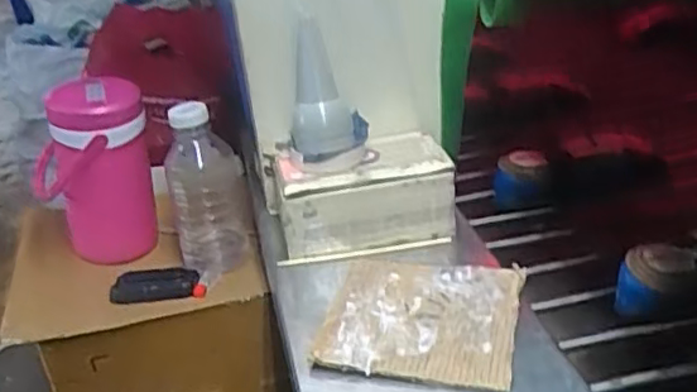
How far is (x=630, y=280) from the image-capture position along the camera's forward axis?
2.452ft

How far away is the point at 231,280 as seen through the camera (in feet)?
3.221

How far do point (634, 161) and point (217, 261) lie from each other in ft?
1.884

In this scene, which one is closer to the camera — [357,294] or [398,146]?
[357,294]

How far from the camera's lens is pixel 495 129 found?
1138 millimetres

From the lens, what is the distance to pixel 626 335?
0.751m

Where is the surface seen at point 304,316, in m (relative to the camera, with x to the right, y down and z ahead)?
(-0.051, 0.141, 0.865)

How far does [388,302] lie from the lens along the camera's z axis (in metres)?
0.737

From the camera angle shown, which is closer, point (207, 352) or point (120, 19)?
point (207, 352)

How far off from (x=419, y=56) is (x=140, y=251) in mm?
485

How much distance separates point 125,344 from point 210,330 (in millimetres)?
114

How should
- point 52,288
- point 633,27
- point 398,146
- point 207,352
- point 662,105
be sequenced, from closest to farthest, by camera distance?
point 398,146, point 207,352, point 52,288, point 662,105, point 633,27

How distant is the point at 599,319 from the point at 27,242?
0.809 m

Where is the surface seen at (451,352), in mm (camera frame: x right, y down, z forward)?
(93, 140, 668)

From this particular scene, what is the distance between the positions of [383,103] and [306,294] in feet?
0.968

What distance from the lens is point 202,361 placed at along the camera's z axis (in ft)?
3.163

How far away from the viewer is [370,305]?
73.7cm

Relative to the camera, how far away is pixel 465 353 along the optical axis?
664mm

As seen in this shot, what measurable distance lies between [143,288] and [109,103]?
23.9cm

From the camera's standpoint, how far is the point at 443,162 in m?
0.817

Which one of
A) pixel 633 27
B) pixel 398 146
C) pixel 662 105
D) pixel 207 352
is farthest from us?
pixel 633 27

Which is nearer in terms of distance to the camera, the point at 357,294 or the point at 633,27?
the point at 357,294

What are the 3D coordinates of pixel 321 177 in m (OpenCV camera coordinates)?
(-0.030, -0.020, 0.810)
